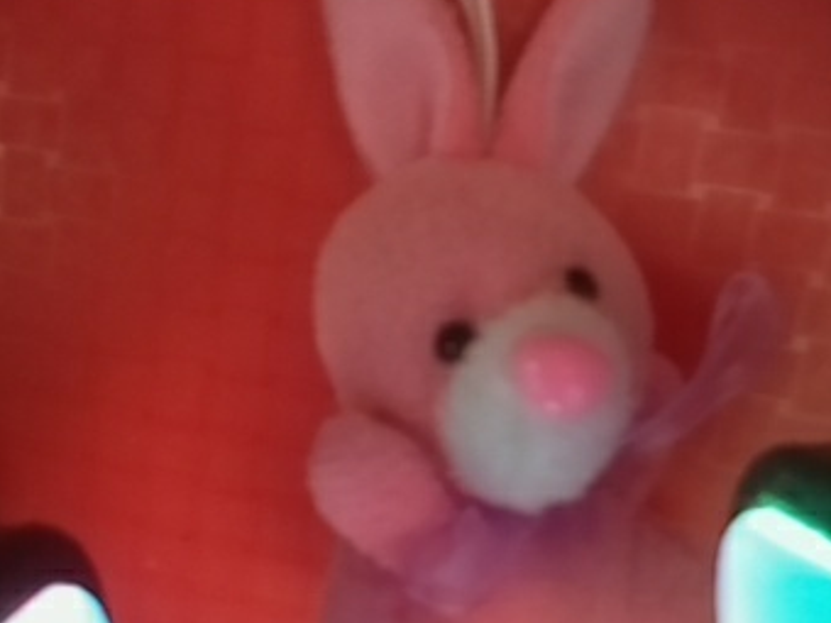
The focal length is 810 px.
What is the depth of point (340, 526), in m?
0.070
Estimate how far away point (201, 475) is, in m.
0.106
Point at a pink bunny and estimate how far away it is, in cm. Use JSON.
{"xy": [504, 426], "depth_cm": 6.5}
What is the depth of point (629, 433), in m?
0.076
